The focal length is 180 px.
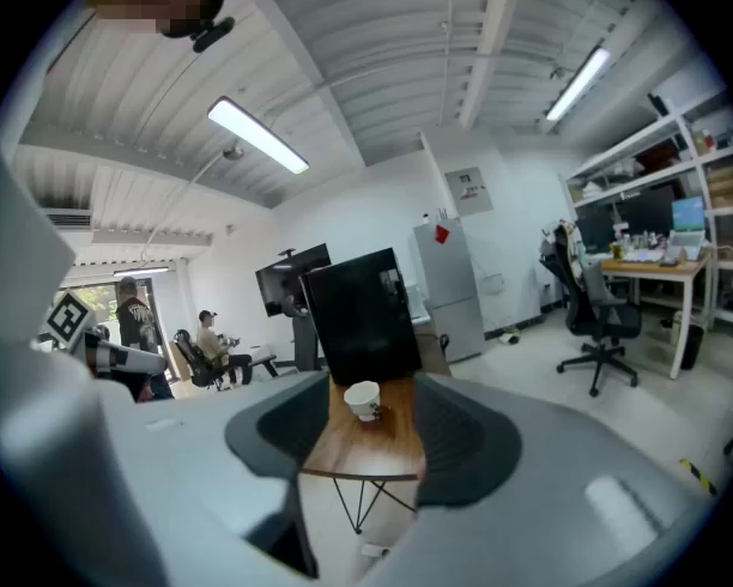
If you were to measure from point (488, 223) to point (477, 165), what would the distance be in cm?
75.1

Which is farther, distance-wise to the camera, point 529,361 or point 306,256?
point 306,256

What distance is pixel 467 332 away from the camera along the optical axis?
1.72 meters

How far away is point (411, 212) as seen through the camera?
212.8 centimetres

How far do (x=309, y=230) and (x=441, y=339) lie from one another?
2.32 metres

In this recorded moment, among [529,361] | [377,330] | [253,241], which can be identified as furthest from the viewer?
[253,241]

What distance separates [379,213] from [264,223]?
1.94 m

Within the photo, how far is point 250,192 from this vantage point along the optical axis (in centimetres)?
219.0

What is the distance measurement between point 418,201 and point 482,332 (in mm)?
1735

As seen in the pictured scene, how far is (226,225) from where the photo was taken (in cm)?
288.3

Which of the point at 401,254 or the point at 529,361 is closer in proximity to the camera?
the point at 529,361

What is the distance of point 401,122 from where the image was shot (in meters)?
1.67

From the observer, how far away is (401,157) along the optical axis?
207.3 cm

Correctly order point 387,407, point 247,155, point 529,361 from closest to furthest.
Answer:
point 387,407 < point 529,361 < point 247,155

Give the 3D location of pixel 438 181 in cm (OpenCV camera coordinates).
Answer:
(91.4, -141.8, 195.7)

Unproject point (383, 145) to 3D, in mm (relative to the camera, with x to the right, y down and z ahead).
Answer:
(232, -2058, 2066)

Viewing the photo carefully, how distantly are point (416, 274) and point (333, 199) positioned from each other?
155.7 centimetres

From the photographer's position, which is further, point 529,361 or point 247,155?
point 247,155

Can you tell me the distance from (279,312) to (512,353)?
285.9 centimetres

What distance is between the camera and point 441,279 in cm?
166.5

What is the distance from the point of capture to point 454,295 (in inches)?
66.00

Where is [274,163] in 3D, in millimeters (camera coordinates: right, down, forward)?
(-1180, -1651, 1852)

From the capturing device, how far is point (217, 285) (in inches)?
123.52
